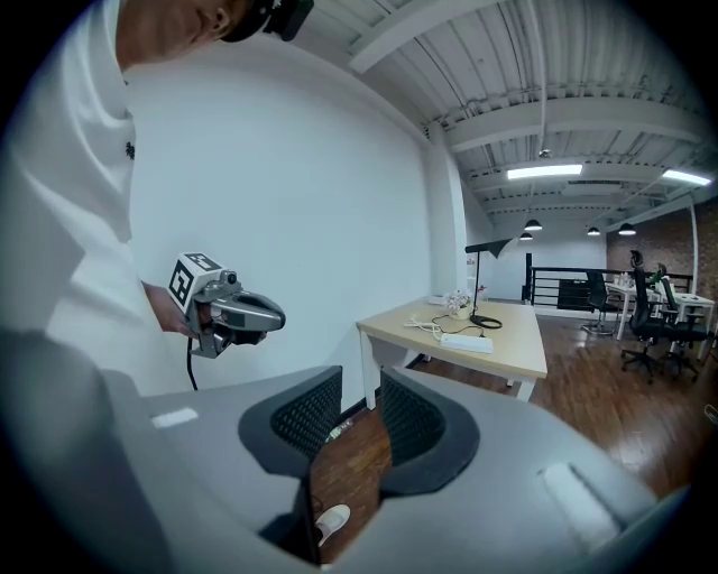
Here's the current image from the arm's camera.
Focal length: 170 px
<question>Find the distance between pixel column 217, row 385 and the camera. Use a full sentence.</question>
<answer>Pixel column 217, row 385 is at a depth of 54.1 cm.</answer>
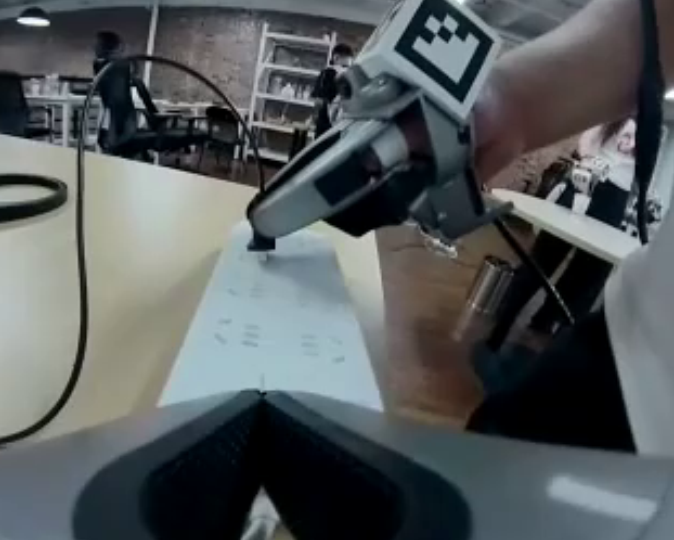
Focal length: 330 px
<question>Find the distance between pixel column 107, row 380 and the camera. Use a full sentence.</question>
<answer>Pixel column 107, row 380 is at a depth of 12.6 cm.</answer>
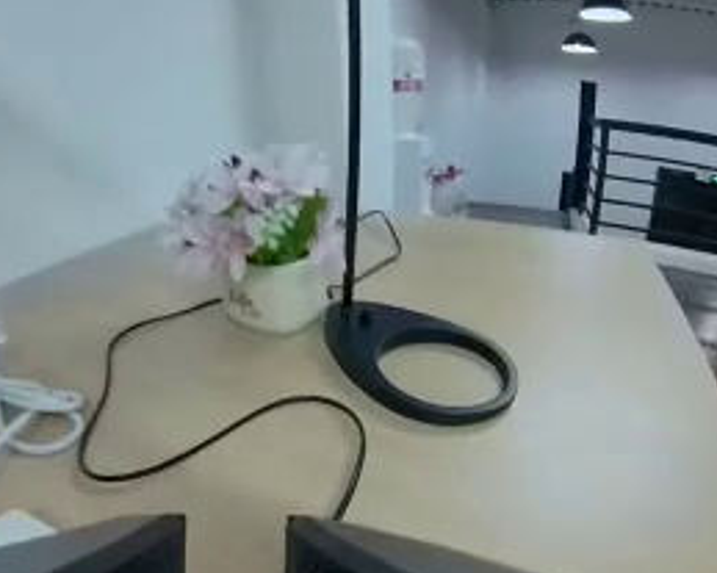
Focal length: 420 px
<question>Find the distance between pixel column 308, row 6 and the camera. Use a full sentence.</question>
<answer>Pixel column 308, row 6 is at a depth of 112.9 cm.</answer>
